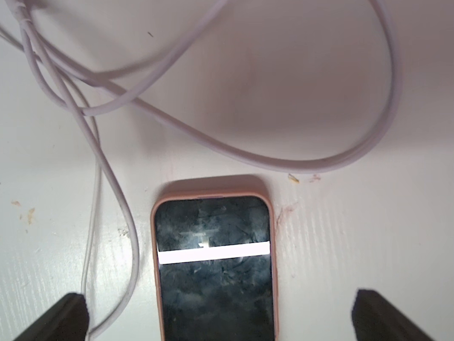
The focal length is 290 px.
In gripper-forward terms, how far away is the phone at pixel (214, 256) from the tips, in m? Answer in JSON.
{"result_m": 0.068}
